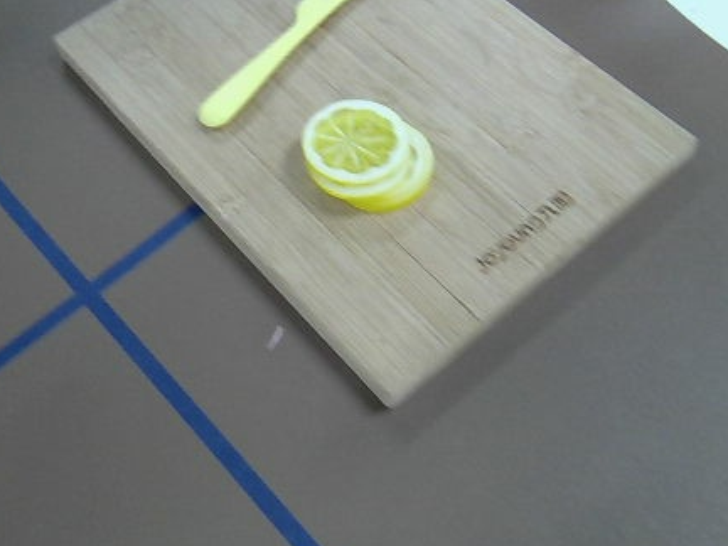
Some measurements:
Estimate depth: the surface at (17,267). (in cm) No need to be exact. The surface at (17,267) sits about 44 cm away.
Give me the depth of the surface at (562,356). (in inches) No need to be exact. 16 in.
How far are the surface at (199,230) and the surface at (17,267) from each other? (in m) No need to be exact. They're about 0.11 m apart.
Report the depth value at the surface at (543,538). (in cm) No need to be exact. I'd estimate 36 cm.
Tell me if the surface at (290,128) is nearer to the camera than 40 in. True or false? true
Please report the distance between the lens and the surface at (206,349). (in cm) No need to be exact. Somewhere near 42 cm.
